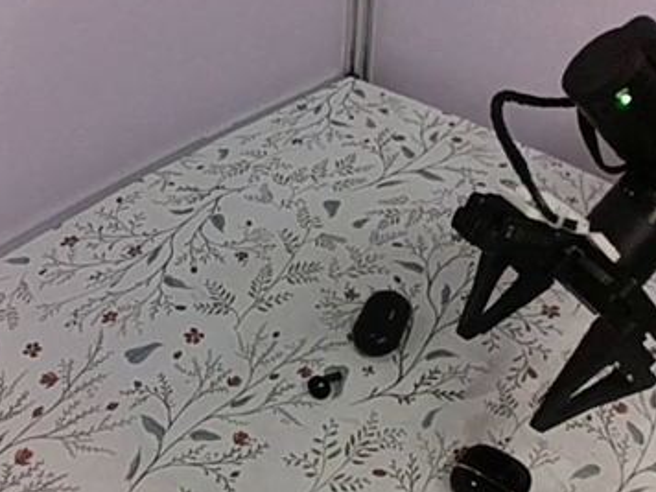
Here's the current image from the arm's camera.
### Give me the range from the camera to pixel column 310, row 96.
34 inches

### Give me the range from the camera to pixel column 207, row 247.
24 inches

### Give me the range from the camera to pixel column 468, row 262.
23 inches

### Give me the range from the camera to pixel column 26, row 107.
22 inches

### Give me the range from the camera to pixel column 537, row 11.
29 inches

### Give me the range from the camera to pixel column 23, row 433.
17 inches

